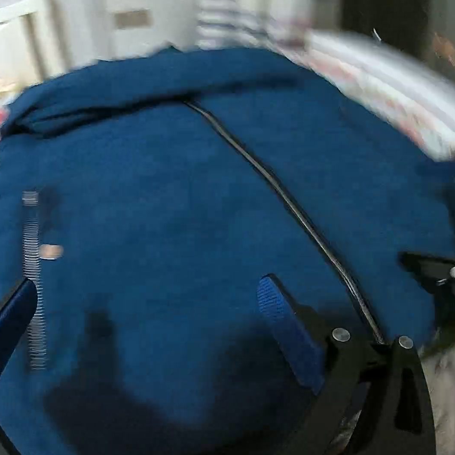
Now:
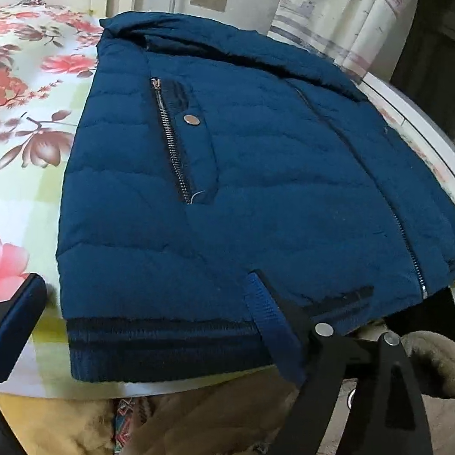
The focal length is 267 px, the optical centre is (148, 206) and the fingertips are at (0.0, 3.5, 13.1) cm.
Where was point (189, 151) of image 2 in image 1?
[42, 302]
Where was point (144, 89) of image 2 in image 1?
[17, 216]
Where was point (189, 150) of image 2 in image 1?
[42, 300]
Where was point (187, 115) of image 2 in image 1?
[45, 246]
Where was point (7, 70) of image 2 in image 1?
out of view
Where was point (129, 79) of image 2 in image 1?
[6, 205]
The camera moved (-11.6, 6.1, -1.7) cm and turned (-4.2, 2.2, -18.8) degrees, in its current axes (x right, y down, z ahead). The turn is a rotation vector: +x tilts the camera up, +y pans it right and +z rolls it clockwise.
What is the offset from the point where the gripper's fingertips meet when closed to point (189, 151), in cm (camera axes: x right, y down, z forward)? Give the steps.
Match in image 1: (42, 302)
Lens distortion: too large to triangulate
Depth ≈ 17.2 cm
Right of the camera = (x − centre x) × depth / focal length = (189 − 148) × 17.2 / 267 = 2.6 cm
Down from the camera = (y − centre y) × depth / focal length = (151 − 206) × 17.2 / 267 = -3.5 cm
From the fingertips = (right, down, depth) − fingertips = (2.6, -3.5, 17.2) − (0.0, 3.5, 13.1) = (2.6, -7.0, 4.1) cm
If I closed now, would that point be between the fingertips? no
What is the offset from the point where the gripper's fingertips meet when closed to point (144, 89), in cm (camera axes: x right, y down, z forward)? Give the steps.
Match in image 1: (17, 216)
Lens distortion: too large to triangulate
Depth ≈ 22.8 cm
Right of the camera ≈ -0.4 cm
Down from the camera ≈ -10.7 cm
From the fingertips = (right, down, depth) − fingertips = (-0.4, -10.7, 22.8) − (0.0, 3.5, 13.1) = (-0.4, -14.2, 9.7) cm
If I closed now, would that point be between the fingertips? no
